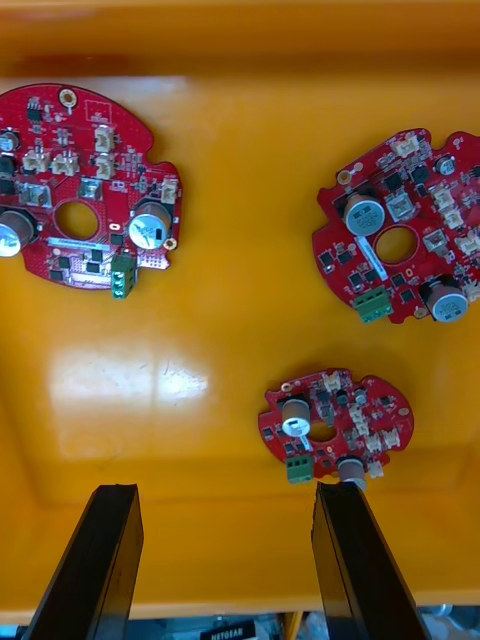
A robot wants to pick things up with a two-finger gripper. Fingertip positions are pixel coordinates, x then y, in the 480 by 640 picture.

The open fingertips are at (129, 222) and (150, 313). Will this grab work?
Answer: No

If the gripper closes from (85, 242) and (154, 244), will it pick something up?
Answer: No

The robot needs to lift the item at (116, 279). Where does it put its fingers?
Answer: [[91, 273], [157, 273]]

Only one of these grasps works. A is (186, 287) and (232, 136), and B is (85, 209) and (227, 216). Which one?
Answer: B

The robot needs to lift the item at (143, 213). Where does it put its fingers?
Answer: [[110, 200], [200, 216]]

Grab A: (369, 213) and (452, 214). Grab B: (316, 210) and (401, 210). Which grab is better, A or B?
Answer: B

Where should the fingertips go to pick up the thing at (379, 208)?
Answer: [[323, 238], [397, 180]]

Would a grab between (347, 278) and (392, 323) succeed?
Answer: Yes

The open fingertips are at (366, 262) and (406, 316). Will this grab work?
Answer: No

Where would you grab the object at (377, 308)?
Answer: [[359, 281], [384, 319]]

